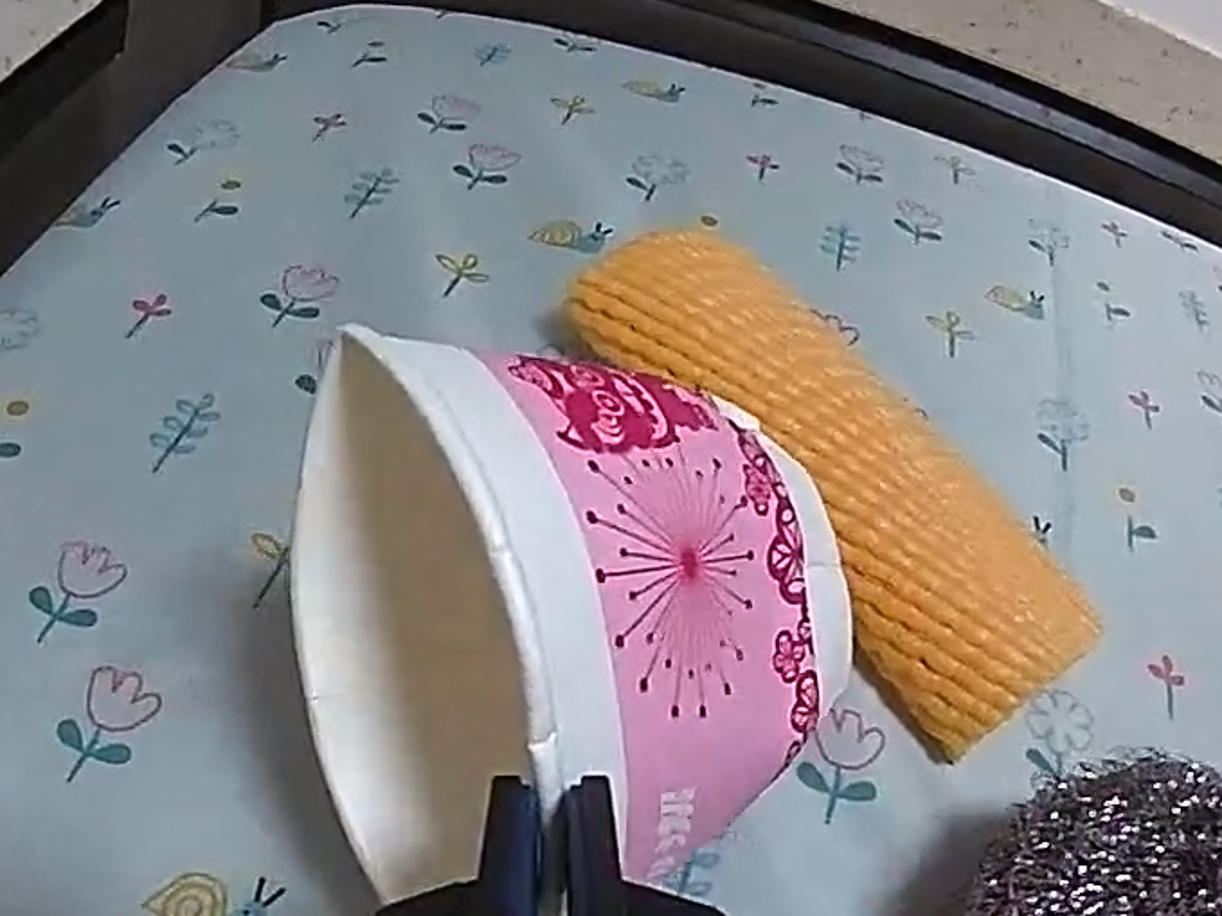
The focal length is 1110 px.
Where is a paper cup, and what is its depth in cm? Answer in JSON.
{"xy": [551, 573], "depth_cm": 13.0}
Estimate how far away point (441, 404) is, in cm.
13.3
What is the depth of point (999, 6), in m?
0.33
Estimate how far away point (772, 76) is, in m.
0.37
